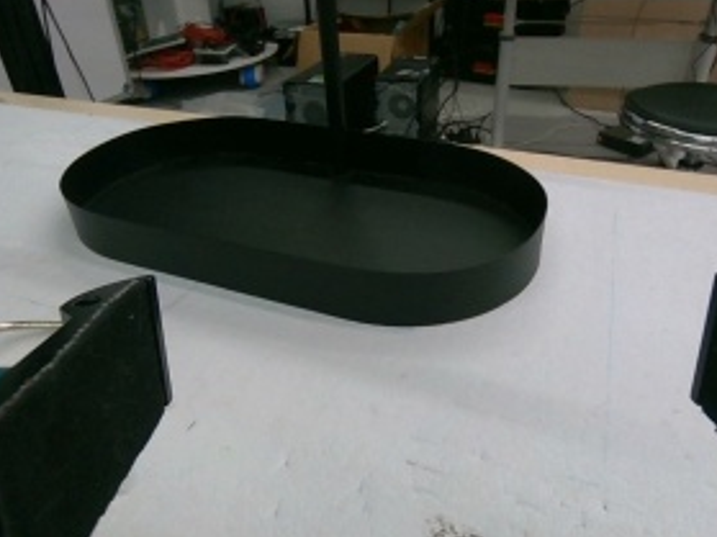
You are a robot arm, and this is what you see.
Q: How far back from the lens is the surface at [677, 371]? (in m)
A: About 0.230 m
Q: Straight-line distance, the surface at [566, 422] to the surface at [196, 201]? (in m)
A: About 0.271 m
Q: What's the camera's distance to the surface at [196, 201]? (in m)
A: About 0.377 m
